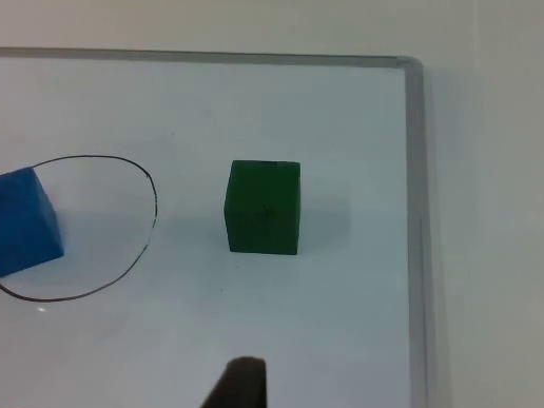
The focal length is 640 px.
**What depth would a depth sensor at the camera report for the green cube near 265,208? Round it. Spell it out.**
Forty-two centimetres

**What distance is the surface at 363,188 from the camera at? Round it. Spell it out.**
Fifty centimetres

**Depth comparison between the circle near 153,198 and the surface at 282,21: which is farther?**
The surface at 282,21

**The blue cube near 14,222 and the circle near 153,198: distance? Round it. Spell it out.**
Eleven centimetres

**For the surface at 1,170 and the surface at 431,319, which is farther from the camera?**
The surface at 1,170

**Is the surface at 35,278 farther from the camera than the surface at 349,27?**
No

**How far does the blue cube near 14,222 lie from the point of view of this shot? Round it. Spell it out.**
Forty-three centimetres

